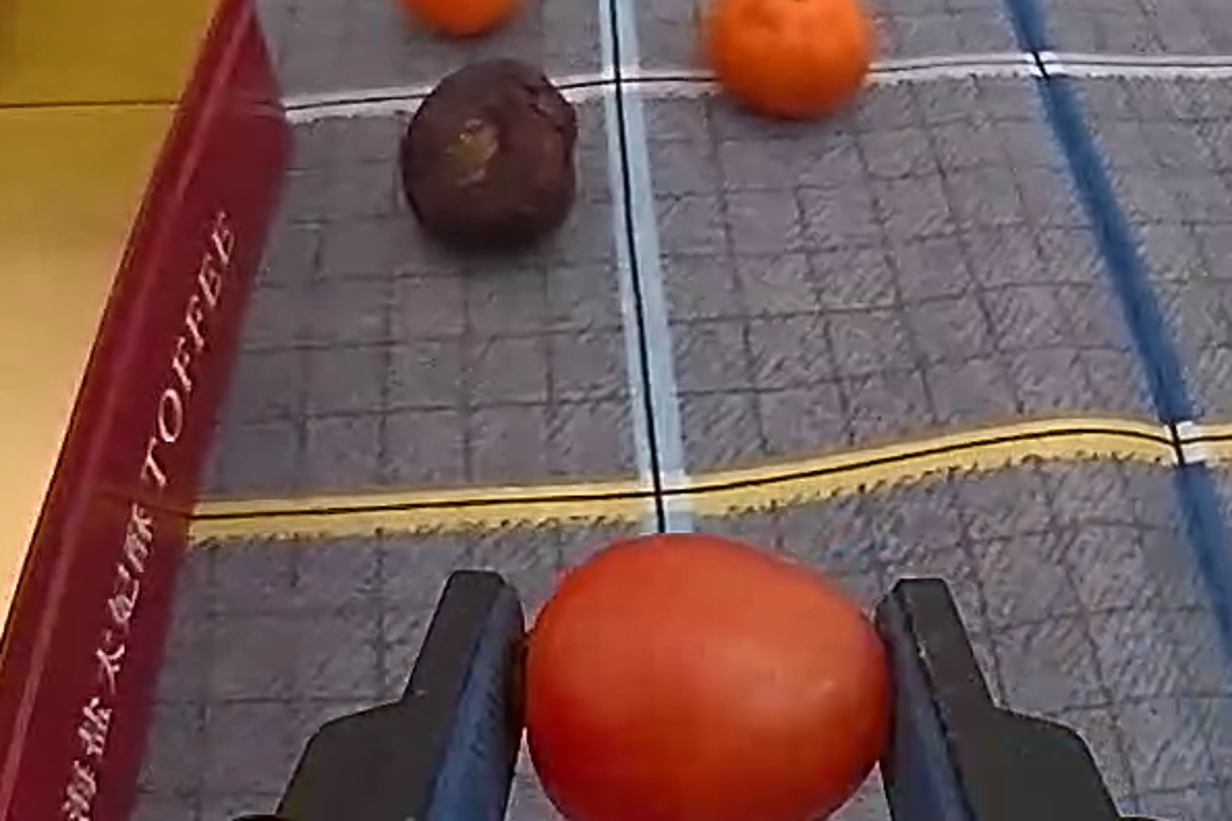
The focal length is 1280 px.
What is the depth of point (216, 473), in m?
0.231
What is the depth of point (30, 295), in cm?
25.7
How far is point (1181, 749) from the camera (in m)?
0.195
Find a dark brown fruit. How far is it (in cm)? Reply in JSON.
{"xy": [494, 142], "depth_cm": 25.4}
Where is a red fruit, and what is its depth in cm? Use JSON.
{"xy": [702, 685], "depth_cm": 9.8}
